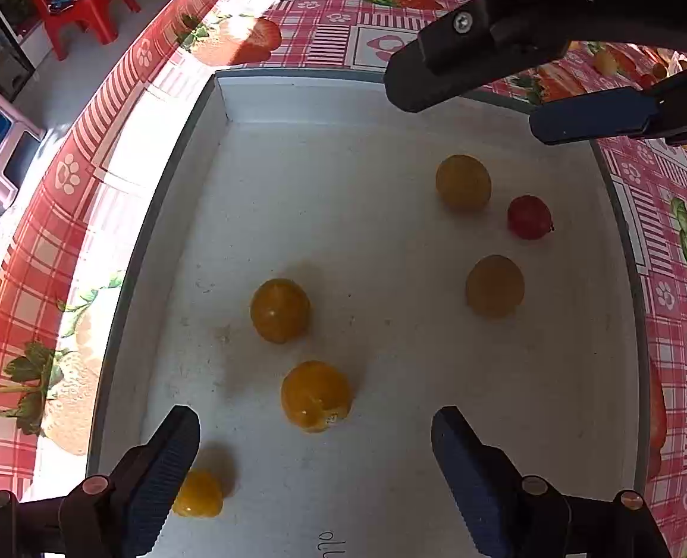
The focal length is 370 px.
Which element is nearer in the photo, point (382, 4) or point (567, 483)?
point (567, 483)

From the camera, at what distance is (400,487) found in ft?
0.400

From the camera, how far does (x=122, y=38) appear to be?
1256 millimetres

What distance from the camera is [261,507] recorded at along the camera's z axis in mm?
117

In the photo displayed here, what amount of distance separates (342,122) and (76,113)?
143.5 centimetres

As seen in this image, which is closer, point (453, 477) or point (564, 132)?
point (453, 477)

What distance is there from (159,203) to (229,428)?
0.313ft

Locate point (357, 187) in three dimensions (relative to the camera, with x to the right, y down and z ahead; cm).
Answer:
(0.7, -4.5, 17.5)

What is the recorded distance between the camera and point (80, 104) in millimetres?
1053

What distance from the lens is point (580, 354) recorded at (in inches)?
5.69

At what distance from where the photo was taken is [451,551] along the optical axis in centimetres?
11.1

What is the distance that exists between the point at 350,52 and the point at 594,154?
17.5 centimetres

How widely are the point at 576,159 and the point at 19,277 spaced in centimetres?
28.3

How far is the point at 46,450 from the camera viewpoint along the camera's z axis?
107mm

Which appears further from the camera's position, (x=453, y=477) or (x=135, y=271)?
(x=135, y=271)

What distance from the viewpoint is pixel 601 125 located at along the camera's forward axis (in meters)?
0.109

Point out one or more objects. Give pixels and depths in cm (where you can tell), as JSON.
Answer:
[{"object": "red tomato", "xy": [529, 216], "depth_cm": 15.3}, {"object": "red chair", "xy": [85, 8]}, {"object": "orange fruit", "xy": [316, 396], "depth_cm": 11.4}, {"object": "tan fruit", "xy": [463, 184], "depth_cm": 15.3}]

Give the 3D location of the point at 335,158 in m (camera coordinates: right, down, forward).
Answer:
(-0.003, -0.062, 0.182)
